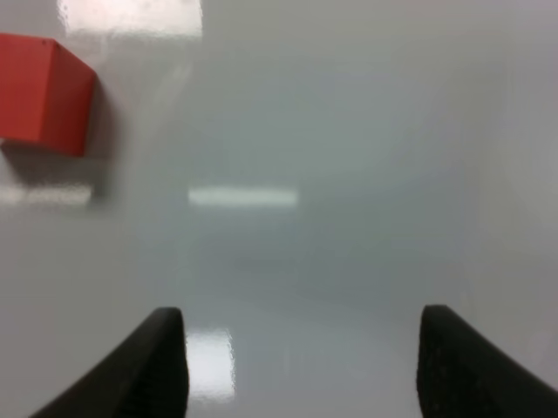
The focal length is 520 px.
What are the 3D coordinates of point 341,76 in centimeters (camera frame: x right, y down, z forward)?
(9.0, -19.1, 73.7)

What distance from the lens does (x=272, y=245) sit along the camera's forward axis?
72.9 cm

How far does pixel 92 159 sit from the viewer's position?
0.709 metres

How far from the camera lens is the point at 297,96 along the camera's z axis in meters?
0.732

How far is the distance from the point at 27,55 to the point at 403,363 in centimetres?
62.1

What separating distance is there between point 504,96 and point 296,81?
11.77 inches

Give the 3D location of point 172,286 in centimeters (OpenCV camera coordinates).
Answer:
(-14.3, 10.2, 71.8)

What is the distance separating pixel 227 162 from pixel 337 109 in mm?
171

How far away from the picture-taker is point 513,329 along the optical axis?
0.761 m

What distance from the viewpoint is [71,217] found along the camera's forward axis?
2.319ft

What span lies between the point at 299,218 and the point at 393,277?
0.519 feet

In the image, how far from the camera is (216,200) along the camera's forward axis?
0.723 m

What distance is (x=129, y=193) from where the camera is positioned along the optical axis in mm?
713

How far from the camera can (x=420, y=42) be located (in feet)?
2.452

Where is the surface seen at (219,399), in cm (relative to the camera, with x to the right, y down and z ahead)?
(-7.9, 25.6, 72.4)

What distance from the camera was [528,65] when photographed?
29.98 inches

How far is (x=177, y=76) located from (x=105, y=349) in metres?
0.382

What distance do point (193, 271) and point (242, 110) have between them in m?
0.232
